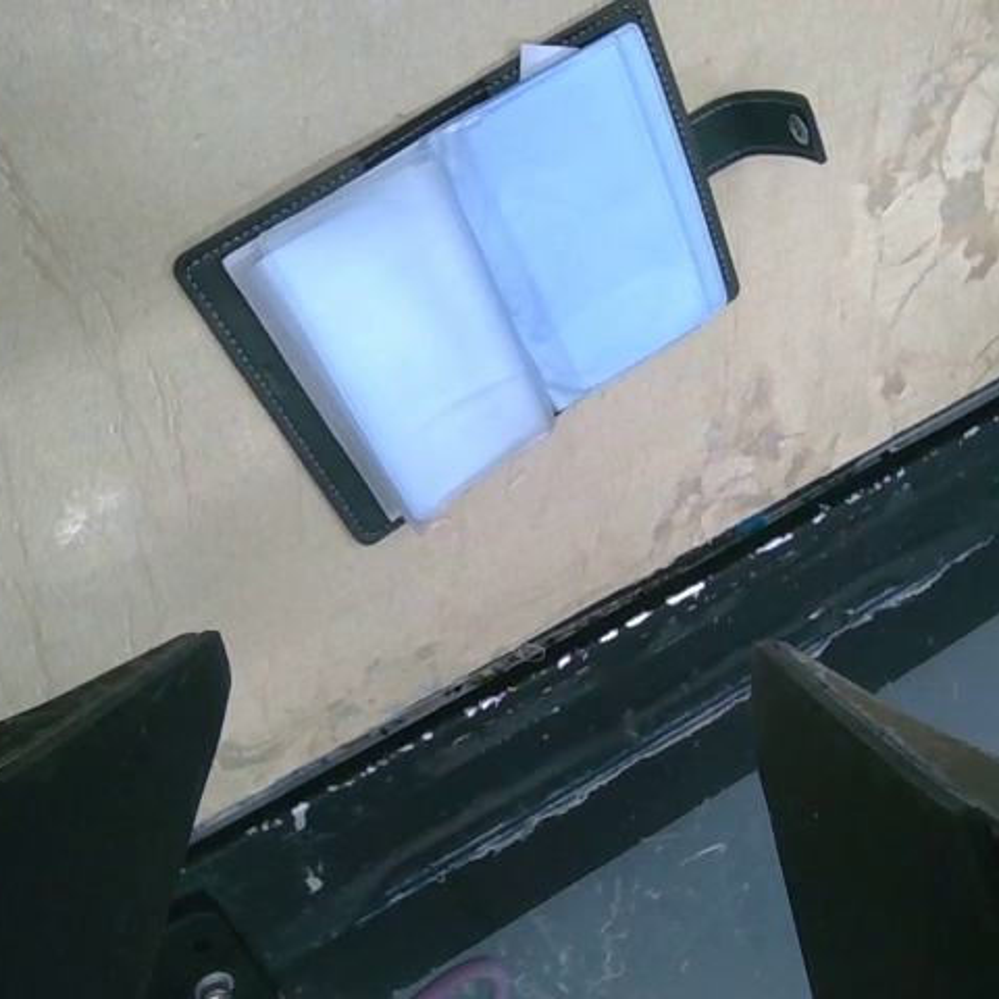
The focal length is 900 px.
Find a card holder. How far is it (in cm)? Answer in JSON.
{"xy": [490, 417], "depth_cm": 27.7}
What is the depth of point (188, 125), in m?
0.23
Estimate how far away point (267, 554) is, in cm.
27.8
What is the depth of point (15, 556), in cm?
24.4
